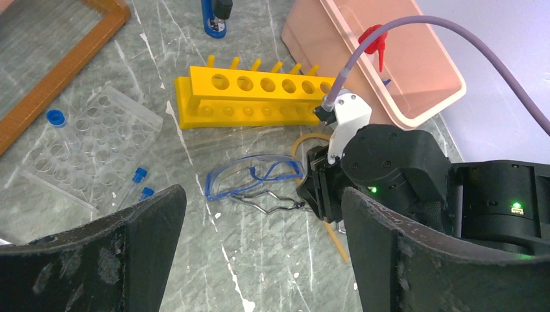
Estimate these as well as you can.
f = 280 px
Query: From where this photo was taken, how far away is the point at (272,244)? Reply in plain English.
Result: It's about 399 mm away.
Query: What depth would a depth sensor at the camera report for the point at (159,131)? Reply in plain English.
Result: 379 mm or so.
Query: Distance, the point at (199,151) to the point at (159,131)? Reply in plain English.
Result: Approximately 60 mm.
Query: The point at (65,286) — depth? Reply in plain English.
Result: Depth: 64 mm.
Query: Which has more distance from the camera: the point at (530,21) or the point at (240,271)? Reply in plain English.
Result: It would be the point at (530,21).
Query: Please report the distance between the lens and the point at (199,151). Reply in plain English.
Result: Somewhere near 395 mm.
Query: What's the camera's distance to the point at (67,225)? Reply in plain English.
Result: Around 306 mm.
